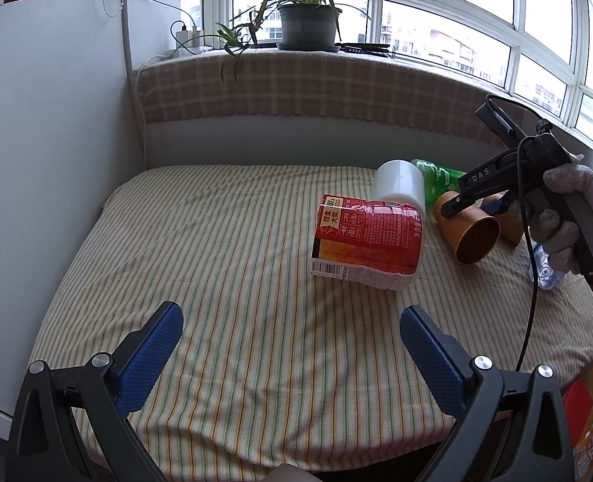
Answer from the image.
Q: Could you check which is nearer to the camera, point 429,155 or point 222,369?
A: point 222,369
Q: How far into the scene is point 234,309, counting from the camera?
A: 9.2 inches
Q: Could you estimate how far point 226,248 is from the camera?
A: 11.5 inches
